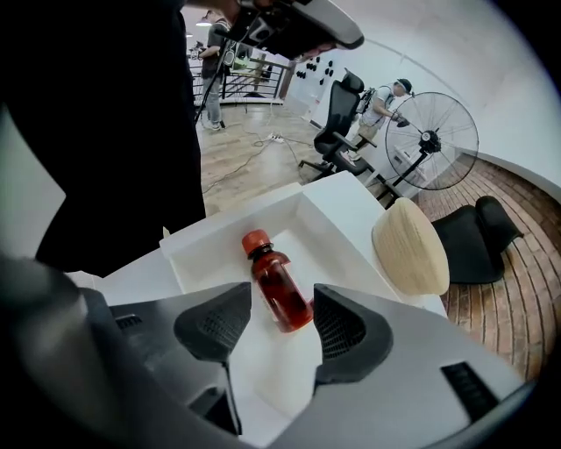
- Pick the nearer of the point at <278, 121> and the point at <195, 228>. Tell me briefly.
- The point at <195, 228> sits closer.
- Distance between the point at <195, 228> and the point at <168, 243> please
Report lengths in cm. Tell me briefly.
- They're about 2.9 centimetres apart.
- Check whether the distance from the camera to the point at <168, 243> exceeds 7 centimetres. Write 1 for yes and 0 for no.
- 1
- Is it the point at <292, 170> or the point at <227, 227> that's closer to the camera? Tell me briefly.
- The point at <227, 227> sits closer.
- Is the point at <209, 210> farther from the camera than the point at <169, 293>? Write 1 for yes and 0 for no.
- 1
